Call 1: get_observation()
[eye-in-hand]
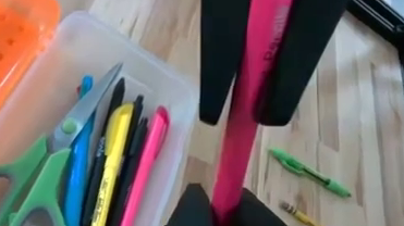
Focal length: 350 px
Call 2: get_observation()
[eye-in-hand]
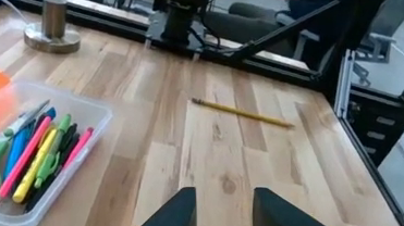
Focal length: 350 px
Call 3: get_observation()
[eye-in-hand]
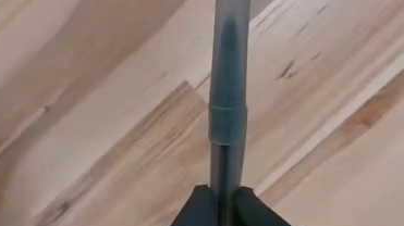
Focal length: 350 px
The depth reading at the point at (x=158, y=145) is 0.210 m.
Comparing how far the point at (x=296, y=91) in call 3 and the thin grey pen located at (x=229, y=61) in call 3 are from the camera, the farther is the point at (x=296, y=91) in call 3.
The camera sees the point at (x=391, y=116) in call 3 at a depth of 0.231 m.
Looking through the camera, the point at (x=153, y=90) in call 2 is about 0.609 m away.
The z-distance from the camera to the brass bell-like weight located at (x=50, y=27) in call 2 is 0.627 m.
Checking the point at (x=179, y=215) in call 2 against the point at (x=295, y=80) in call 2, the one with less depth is the point at (x=179, y=215) in call 2.
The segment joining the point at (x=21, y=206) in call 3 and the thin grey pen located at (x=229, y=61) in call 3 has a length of 0.170 m.
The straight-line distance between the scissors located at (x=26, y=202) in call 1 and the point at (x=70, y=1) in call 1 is 0.200 m.
